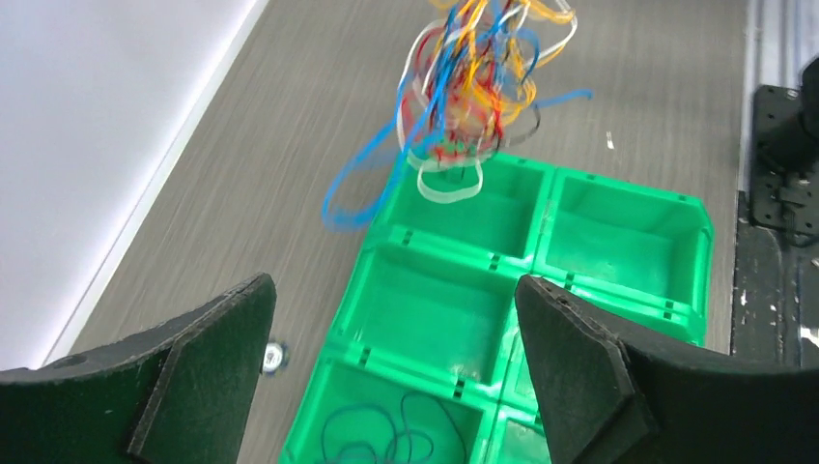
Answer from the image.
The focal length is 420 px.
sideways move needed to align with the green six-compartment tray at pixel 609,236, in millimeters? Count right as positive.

235

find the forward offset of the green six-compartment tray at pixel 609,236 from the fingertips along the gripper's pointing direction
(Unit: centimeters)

22.3

